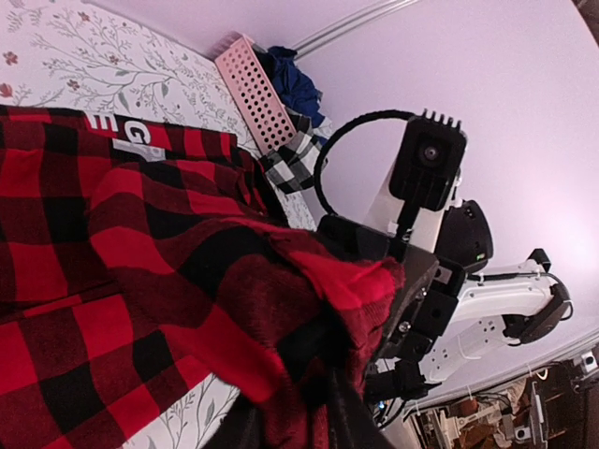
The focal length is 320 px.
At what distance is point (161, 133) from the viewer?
0.329m

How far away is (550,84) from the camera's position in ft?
1.865

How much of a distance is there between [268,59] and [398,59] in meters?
0.317

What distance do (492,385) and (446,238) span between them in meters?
0.753

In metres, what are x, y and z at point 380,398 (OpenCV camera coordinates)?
(0.170, 0.360, 0.563)

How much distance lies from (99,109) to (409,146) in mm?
290

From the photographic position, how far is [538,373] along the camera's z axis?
25.10 inches

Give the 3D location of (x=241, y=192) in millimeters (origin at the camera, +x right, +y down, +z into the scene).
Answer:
(-76, -38, 430)

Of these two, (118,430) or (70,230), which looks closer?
(118,430)

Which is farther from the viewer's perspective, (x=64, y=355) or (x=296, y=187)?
(x=296, y=187)

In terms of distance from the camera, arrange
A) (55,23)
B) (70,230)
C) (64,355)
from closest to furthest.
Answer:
(64,355)
(70,230)
(55,23)

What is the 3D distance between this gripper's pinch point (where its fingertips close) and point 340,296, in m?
0.031

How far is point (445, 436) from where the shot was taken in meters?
1.101

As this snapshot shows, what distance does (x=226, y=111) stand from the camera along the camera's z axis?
1.792 ft

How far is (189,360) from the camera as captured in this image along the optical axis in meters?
0.245

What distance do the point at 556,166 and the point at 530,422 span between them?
2.296 ft

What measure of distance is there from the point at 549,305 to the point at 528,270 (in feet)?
0.192

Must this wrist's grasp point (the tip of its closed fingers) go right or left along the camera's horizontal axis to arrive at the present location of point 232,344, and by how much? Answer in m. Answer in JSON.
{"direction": "left", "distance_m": 0.018}

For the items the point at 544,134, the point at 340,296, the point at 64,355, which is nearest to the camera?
the point at 340,296

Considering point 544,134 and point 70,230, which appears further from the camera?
point 544,134

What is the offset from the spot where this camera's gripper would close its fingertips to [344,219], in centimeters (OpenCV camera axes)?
(2.8, -5.2, 9.4)

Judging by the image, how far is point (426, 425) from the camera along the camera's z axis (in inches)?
39.71

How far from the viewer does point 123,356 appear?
187 millimetres

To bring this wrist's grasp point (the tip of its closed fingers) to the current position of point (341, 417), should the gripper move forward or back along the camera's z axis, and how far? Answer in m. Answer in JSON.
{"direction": "back", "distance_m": 0.031}

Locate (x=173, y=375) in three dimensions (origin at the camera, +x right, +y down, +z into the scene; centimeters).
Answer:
(-9.9, 12.5, 22.4)

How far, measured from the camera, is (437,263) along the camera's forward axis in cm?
16.0

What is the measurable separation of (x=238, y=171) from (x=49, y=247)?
0.287 metres
